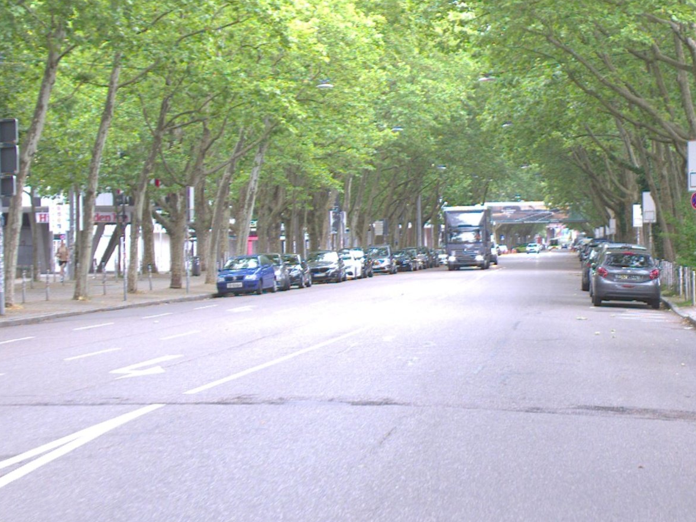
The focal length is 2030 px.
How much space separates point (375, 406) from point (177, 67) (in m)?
48.2

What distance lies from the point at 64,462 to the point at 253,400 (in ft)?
17.3

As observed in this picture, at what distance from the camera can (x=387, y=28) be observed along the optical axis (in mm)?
77398

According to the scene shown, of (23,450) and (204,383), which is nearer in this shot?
(23,450)

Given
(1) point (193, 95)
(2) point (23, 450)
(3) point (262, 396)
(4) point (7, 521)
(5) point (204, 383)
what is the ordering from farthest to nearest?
(1) point (193, 95), (5) point (204, 383), (3) point (262, 396), (2) point (23, 450), (4) point (7, 521)

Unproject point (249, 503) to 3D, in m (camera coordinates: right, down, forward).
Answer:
(-0.56, 1.38, 11.56)

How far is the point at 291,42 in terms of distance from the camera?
6789cm

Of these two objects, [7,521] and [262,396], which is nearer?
[7,521]

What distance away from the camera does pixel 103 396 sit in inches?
775

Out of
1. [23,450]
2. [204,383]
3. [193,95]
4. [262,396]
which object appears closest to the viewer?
[23,450]

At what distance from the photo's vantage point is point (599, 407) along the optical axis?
742 inches

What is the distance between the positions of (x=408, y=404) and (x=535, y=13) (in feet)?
140

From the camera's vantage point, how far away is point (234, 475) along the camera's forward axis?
12801mm

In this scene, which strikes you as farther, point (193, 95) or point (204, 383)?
point (193, 95)

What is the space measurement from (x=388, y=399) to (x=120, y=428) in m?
3.49

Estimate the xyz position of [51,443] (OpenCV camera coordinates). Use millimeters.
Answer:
(-2170, 1322, 14818)

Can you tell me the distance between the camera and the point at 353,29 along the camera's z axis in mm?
72300

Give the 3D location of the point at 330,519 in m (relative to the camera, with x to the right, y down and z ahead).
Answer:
(-0.09, 1.38, 10.91)

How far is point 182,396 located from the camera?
19.3 meters

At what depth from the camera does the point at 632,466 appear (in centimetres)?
1392

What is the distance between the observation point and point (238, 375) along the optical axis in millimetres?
22650

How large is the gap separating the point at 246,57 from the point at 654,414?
165 ft

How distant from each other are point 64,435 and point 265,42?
54.1 m
